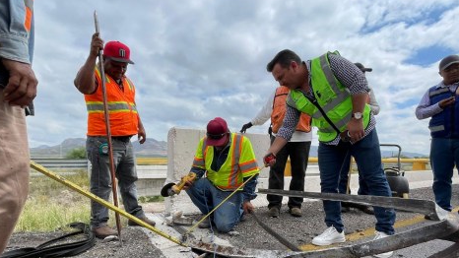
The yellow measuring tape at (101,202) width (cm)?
2 cm.
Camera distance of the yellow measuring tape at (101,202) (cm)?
174 cm.
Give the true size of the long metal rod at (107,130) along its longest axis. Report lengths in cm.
196 cm.
